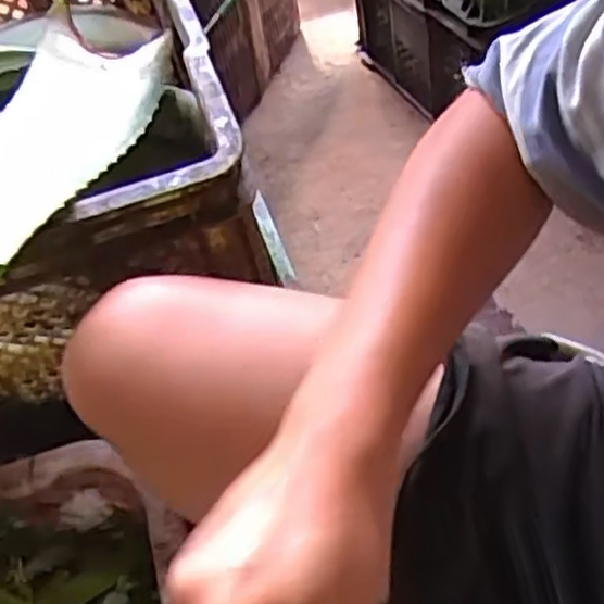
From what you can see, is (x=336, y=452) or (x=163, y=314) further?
(x=163, y=314)

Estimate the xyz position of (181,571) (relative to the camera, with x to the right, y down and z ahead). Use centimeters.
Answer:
(-4.7, 10.7, 34.2)

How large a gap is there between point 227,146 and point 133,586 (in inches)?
13.51

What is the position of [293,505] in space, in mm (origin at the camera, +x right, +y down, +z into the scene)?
(-3, 83, 345)

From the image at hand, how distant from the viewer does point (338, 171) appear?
54.38 inches

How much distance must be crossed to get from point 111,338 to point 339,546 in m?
0.223

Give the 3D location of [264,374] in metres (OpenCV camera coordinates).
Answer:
(-0.022, 0.043, 0.496)

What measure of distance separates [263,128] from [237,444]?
3.416 ft

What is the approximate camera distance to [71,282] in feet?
2.007

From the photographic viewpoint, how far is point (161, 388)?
0.490 meters

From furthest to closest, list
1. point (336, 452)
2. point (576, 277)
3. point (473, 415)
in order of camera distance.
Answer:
point (576, 277)
point (473, 415)
point (336, 452)

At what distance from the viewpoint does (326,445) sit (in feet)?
1.173

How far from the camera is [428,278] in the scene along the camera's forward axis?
1.264ft

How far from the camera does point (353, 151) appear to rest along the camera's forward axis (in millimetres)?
1411

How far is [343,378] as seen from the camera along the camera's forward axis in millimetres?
378

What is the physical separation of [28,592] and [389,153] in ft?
3.159

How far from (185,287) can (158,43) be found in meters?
0.319

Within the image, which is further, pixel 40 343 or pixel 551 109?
pixel 40 343

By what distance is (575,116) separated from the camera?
1.218 feet

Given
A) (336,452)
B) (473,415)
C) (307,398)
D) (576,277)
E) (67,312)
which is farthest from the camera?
(576,277)

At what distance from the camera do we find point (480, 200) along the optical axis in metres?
0.413

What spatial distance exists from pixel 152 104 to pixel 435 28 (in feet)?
2.148

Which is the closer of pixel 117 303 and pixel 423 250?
pixel 423 250
